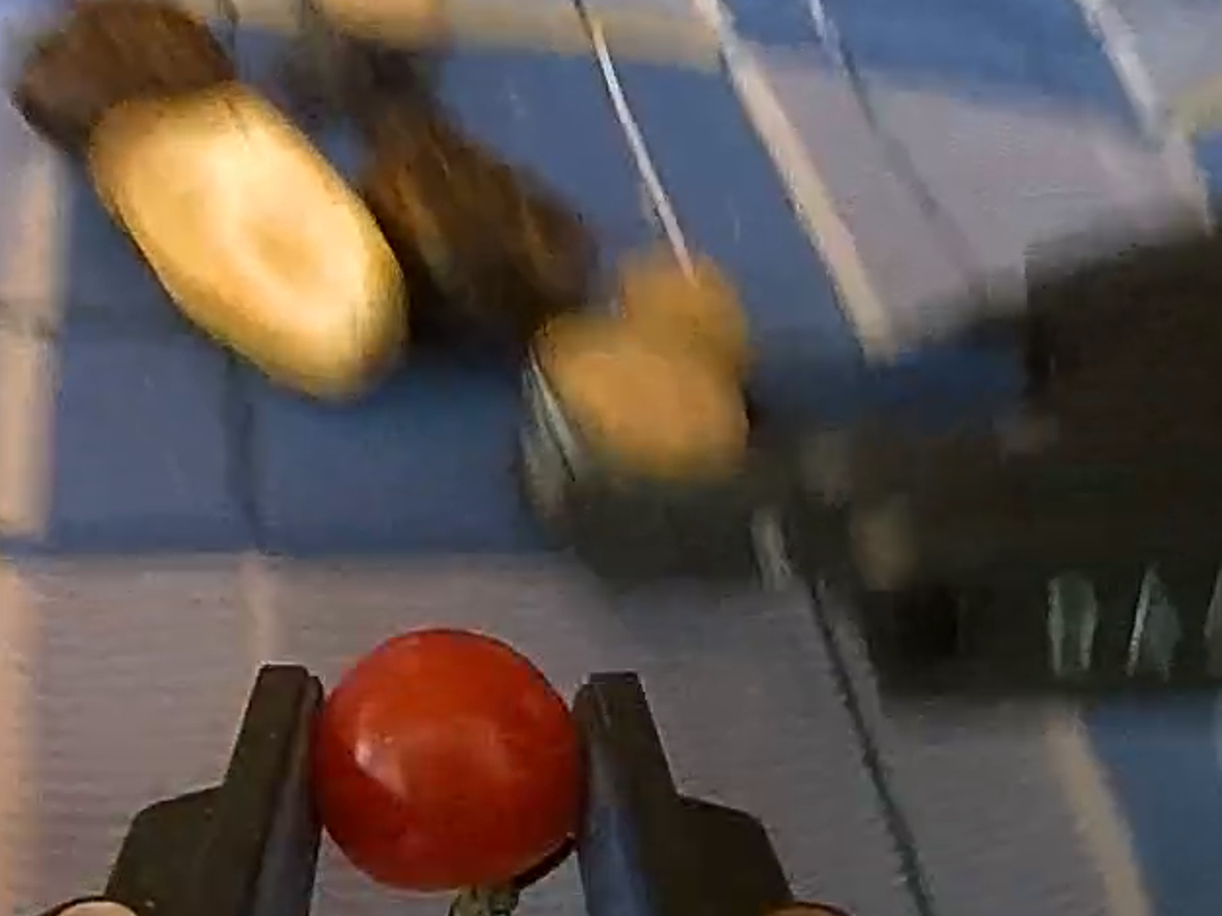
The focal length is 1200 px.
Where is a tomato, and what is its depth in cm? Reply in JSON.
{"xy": [447, 759], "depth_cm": 10.3}
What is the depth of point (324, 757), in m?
0.107
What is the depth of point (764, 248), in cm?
25.4
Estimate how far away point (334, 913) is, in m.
0.143
